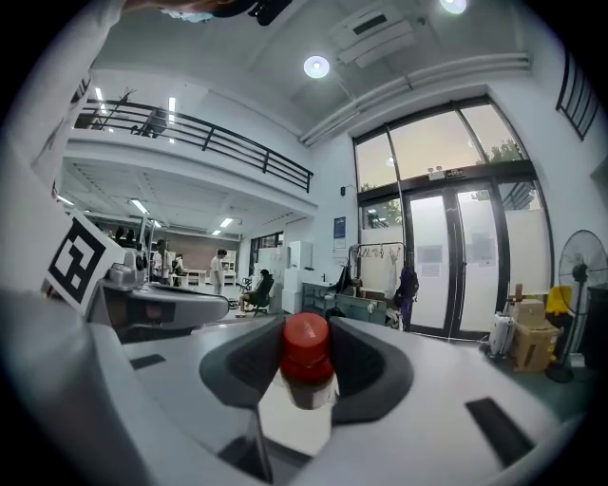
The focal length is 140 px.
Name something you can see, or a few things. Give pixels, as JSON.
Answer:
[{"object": "small bottle", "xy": [307, 359]}]

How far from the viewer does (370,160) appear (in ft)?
9.745

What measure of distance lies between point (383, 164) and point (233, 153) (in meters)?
3.221

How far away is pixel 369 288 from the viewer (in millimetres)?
2542

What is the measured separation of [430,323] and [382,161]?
131.43 inches

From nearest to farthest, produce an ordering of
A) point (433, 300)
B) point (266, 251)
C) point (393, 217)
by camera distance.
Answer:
point (433, 300) → point (393, 217) → point (266, 251)

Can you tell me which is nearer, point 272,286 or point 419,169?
point 419,169

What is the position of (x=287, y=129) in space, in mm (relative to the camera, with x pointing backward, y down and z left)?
(-3561, -3465, 575)

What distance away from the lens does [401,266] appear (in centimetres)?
212.2

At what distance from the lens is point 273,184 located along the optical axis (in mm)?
2742

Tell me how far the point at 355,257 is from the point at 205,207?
4199mm

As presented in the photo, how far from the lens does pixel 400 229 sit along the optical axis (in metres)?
2.362

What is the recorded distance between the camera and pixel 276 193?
2873 millimetres

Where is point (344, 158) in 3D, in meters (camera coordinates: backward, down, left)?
(-3.136, -2.128, -0.921)

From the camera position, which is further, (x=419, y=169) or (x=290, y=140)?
(x=290, y=140)

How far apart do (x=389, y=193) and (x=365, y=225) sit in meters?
0.821

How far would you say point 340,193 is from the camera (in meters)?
3.064

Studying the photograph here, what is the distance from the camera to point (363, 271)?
2.635 m
